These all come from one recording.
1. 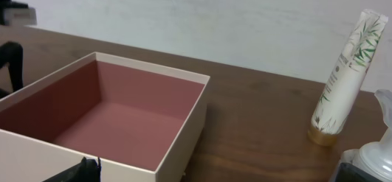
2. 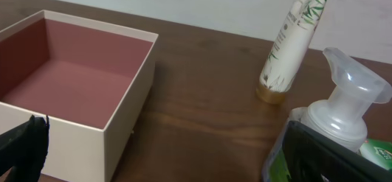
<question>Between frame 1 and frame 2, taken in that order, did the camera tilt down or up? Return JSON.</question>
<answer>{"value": "down"}</answer>
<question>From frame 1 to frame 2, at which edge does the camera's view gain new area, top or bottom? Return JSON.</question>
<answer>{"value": "bottom"}</answer>
